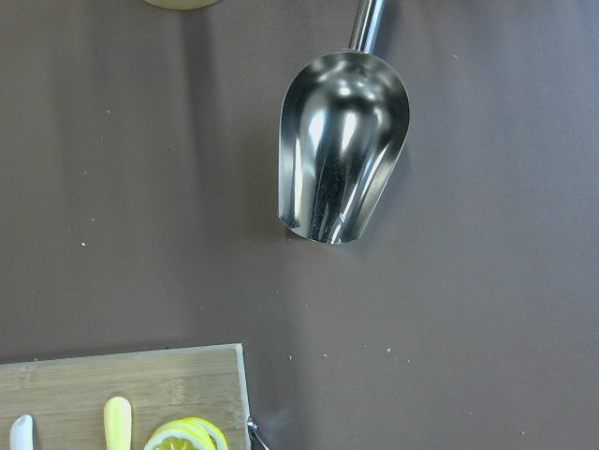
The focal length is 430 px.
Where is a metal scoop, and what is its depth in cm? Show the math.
Location: (342, 150)
Endpoints: (279, 119), (408, 124)
Span in pixels = sqrt((408 - 279)^2 + (124 - 119)^2) = 129 px
Physical span: about 9.6 cm
Distance = focal length * physical span / span in pixels = 430 * 9.6 / 129 = 32.0 cm
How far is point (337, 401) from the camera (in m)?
0.354
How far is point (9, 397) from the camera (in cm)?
36.5
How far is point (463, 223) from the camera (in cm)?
35.1
